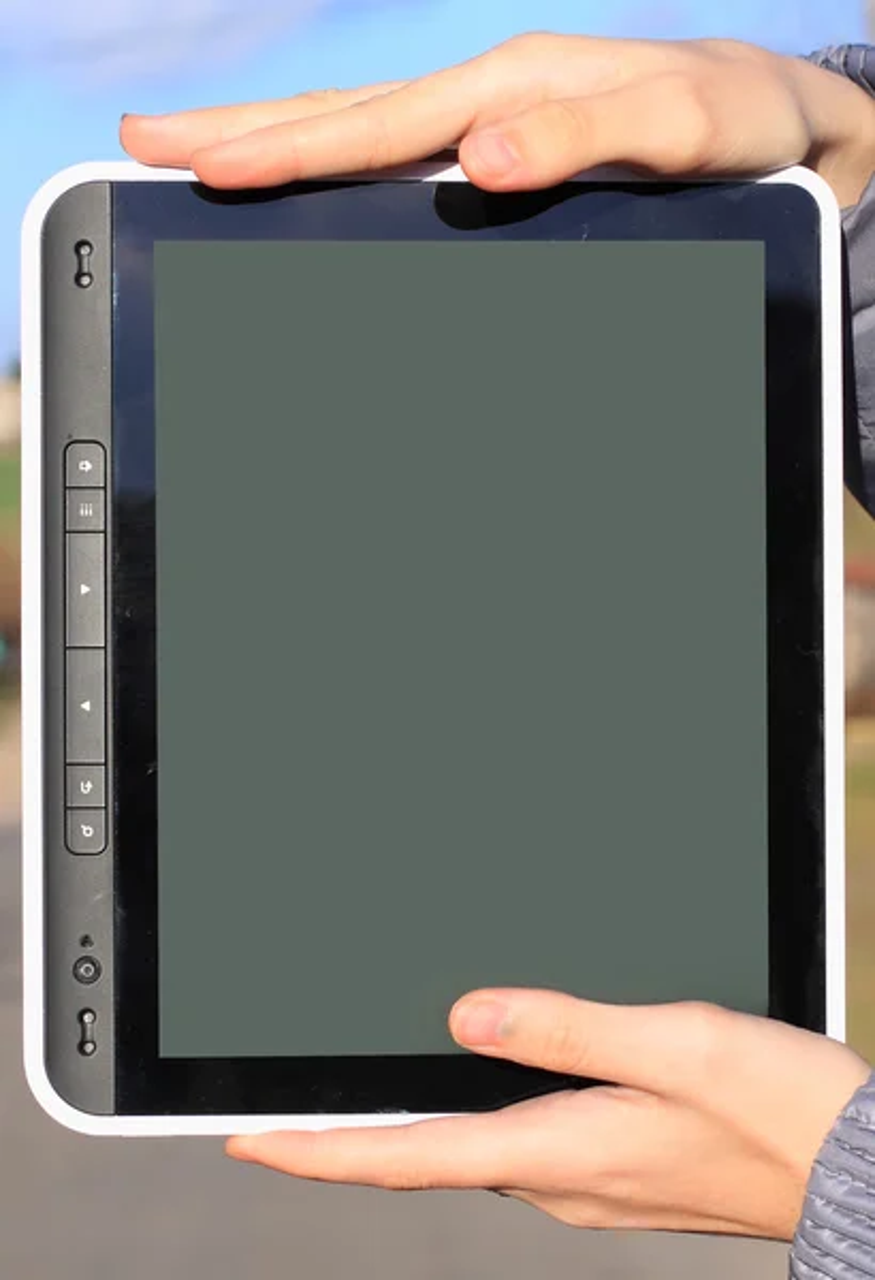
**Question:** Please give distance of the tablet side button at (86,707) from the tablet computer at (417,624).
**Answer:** distance from the tablet side button at (86,707) to the tablet computer at (417,624) is roughly 8.8 cm

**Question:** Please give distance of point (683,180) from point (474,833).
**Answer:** distance from point (683,180) to point (474,833) is roughly 17.3 cm

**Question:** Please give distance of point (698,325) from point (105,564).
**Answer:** distance from point (698,325) to point (105,564) is roughly 16.1 cm

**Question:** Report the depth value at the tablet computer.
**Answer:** Relative to the camera, the tablet computer sits at a depth of 59.0 cm.

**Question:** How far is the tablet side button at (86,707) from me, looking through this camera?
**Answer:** The camera sees the tablet side button at (86,707) at a depth of 60.6 cm.

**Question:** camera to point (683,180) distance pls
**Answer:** The distance between the lens and point (683,180) is 60.1 cm.

